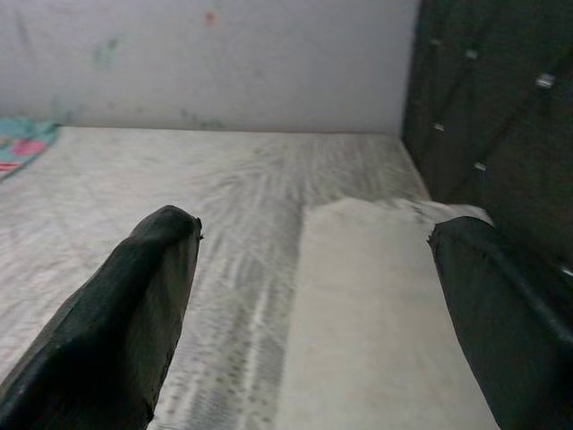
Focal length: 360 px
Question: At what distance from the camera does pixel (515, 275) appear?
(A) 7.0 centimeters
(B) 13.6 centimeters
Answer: (A) 7.0 centimeters

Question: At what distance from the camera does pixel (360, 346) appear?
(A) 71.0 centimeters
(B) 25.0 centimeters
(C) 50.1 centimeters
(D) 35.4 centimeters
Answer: (D) 35.4 centimeters

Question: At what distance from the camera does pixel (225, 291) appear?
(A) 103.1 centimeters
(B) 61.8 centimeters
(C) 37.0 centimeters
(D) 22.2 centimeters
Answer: (B) 61.8 centimeters

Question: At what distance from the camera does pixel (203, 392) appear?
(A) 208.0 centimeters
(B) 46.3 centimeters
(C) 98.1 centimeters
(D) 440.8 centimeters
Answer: (B) 46.3 centimeters

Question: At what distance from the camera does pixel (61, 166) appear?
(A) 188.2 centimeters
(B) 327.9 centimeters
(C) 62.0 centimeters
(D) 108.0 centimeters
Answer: (D) 108.0 centimeters

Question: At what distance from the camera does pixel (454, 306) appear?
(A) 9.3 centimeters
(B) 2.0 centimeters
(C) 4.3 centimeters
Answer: (A) 9.3 centimeters

